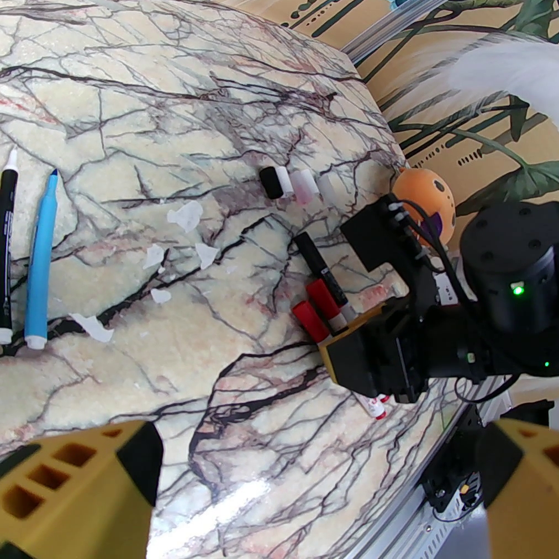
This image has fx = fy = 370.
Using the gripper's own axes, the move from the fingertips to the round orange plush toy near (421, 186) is 157 mm right, 43 mm down and 409 mm forward.
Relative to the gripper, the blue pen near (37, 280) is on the left.
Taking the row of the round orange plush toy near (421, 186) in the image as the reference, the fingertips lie below it.
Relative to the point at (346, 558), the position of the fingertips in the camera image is higher.
